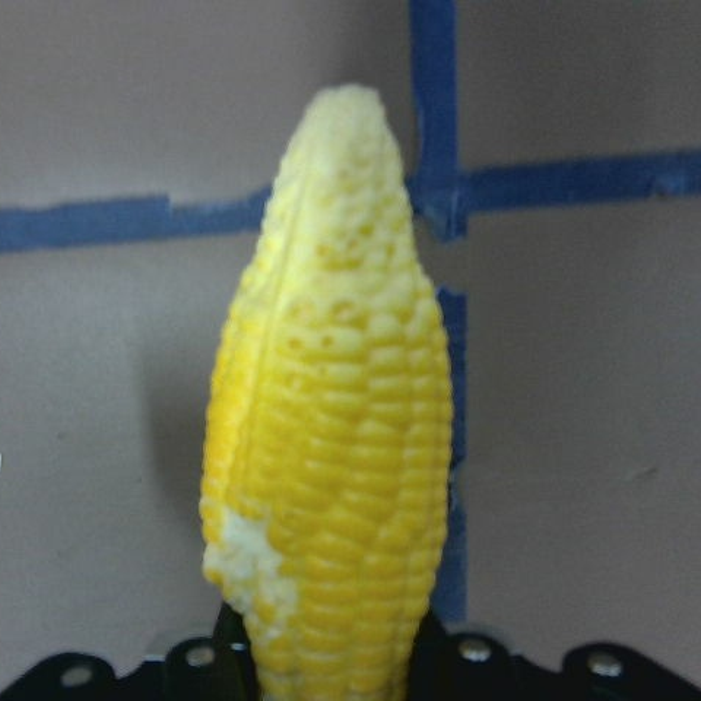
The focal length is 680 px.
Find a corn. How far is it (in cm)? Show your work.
Pixel: (327, 446)
Endpoints: (213, 387), (450, 401)
Apparent size = √((450 - 213)² + (401 - 387)²) = 237 px
True size ≈ 4.3 cm
Depth = focal length · true size / apparent size = 680 · 4.3 / 237 = 12.3 cm
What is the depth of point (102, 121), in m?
0.158
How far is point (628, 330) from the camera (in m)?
0.169
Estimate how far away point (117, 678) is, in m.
0.109
